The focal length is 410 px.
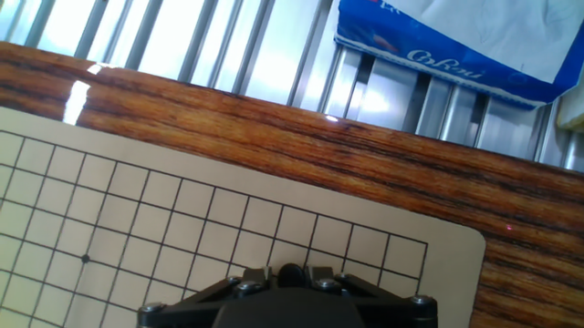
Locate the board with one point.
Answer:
(182,210)

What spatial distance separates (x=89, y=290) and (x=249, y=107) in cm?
15.9

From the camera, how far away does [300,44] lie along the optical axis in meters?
0.290

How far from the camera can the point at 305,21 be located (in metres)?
0.293

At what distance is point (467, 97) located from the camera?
0.907 feet

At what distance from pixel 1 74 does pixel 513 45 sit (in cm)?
34.2

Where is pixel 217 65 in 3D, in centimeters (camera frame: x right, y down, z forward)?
(-5.5, -6.7, 29.2)

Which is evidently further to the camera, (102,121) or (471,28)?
(102,121)

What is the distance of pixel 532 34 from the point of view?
0.764 feet

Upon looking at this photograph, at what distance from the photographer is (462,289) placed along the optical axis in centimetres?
25.6

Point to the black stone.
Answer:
[291,271]

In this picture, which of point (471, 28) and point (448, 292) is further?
point (448, 292)

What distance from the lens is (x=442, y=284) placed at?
10.12 inches

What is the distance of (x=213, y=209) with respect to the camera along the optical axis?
0.898 feet

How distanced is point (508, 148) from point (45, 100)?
319 mm

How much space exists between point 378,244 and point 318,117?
9.2cm

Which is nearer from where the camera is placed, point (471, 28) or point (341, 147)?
point (471, 28)

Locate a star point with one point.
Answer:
(85, 260)

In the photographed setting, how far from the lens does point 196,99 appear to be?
0.939 feet

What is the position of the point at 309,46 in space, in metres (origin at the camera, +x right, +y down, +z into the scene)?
(0.011, -0.080, 0.290)
